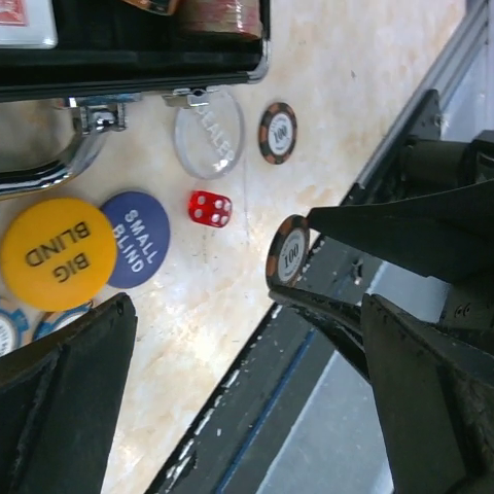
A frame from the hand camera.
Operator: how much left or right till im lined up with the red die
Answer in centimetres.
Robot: left: 1.9
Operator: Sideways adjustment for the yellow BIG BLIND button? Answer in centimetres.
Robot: left: 7.9
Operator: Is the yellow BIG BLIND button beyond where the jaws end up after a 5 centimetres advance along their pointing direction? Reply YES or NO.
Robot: NO.
